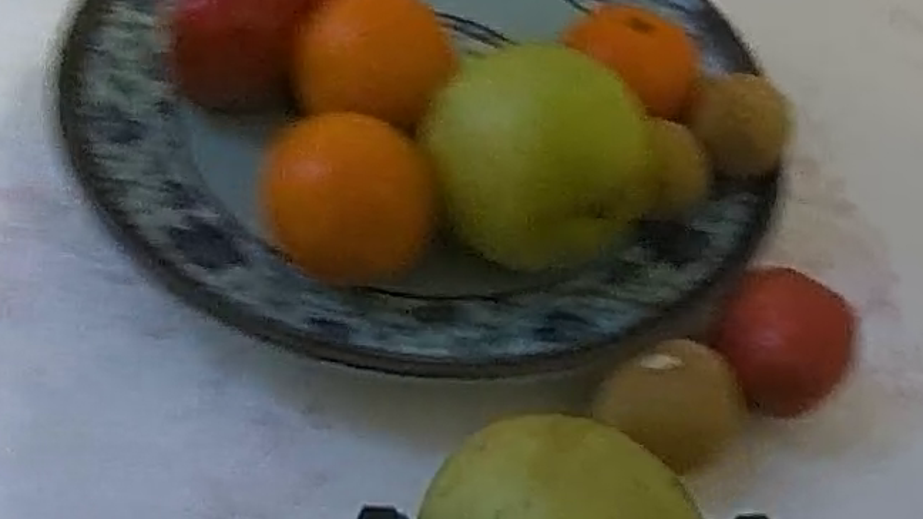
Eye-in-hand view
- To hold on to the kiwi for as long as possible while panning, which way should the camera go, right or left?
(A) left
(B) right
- (B) right
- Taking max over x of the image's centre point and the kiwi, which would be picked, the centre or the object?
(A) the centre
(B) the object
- (B) the object
